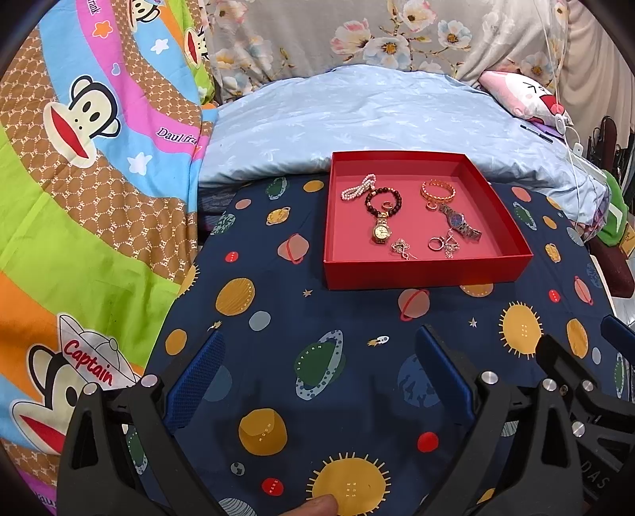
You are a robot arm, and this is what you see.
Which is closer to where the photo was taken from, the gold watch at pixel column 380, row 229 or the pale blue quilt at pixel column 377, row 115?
The gold watch.
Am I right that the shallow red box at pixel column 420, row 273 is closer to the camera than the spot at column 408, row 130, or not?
yes
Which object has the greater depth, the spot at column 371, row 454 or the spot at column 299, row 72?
The spot at column 299, row 72, it's more distant.
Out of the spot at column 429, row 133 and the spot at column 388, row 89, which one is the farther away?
The spot at column 388, row 89, by depth.
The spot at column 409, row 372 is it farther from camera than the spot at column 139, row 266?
no
